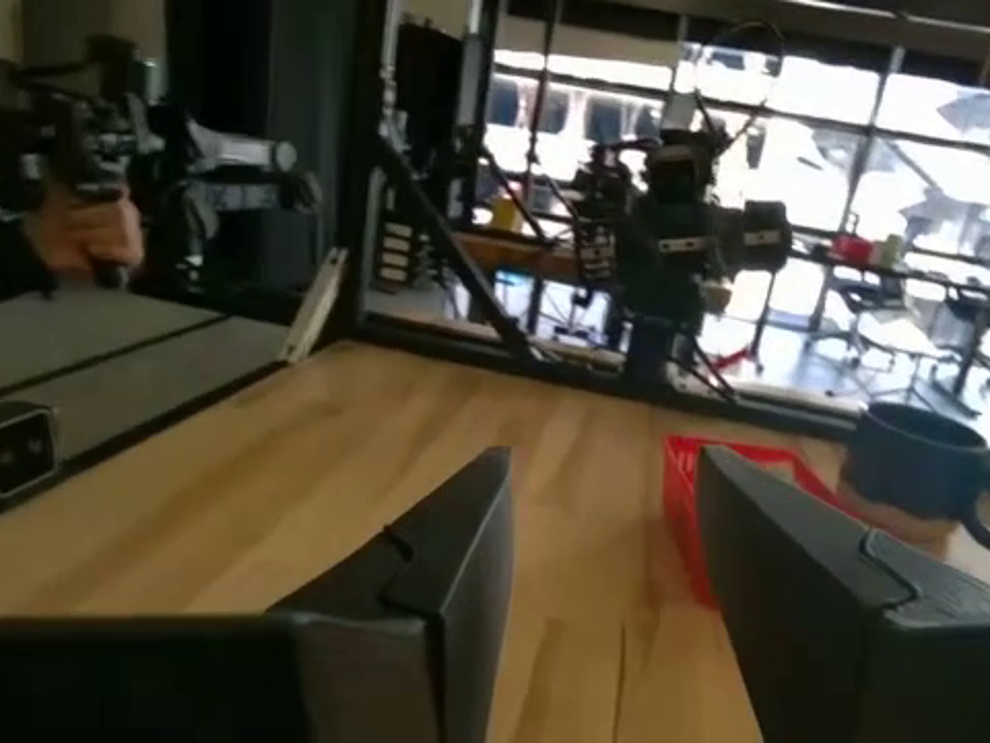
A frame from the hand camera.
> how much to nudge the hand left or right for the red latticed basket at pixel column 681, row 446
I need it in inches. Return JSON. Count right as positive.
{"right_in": 3.4}
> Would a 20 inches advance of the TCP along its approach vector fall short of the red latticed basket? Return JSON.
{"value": false}
